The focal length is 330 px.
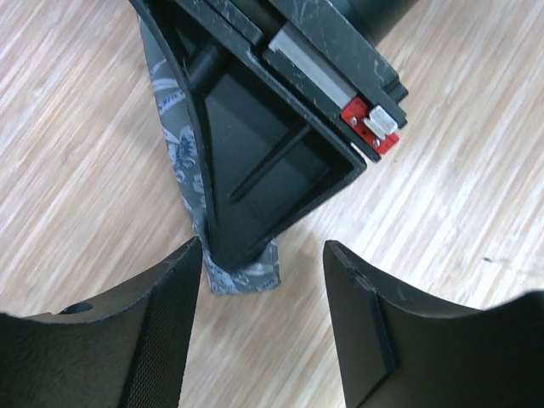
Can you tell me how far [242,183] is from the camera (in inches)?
5.10

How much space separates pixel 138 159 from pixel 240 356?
0.370 feet

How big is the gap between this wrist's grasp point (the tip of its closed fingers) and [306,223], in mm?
32

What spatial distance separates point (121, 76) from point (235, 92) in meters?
0.10

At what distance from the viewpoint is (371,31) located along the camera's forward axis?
0.10m

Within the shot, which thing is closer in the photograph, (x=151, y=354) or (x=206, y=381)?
(x=151, y=354)

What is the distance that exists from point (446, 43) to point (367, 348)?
17.4cm

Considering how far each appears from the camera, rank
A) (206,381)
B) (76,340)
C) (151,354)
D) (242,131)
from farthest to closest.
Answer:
(206,381) → (242,131) → (151,354) → (76,340)

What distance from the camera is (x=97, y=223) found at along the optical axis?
16.9 cm

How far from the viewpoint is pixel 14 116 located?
172 mm

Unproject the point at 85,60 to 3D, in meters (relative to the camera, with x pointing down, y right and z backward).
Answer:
(-0.077, -0.099, -0.175)

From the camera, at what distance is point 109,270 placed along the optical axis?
0.548 ft

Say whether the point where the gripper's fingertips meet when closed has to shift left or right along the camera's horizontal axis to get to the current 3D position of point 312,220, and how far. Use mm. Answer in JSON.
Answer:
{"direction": "right", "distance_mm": 24}

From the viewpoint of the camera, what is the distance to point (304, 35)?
3.49 inches

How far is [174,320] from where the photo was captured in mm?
101

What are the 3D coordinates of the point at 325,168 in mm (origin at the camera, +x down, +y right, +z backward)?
(-14, 19, -123)

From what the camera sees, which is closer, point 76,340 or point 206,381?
point 76,340

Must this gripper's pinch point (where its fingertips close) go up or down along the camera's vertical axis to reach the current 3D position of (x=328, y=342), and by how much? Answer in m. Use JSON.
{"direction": "down", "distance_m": 0.051}

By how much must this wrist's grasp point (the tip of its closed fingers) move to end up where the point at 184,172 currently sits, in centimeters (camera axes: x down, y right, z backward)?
(-3.4, -3.9, -1.1)

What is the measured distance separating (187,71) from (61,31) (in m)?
0.12

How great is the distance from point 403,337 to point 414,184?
12.7 cm

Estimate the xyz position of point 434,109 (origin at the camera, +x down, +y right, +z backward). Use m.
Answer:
(-0.052, 0.088, -0.179)

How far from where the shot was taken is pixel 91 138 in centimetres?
17.2

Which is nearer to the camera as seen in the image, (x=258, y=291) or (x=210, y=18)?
(x=210, y=18)

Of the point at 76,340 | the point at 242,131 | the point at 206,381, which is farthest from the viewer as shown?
the point at 206,381

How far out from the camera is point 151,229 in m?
0.17

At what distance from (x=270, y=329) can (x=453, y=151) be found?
0.440 ft
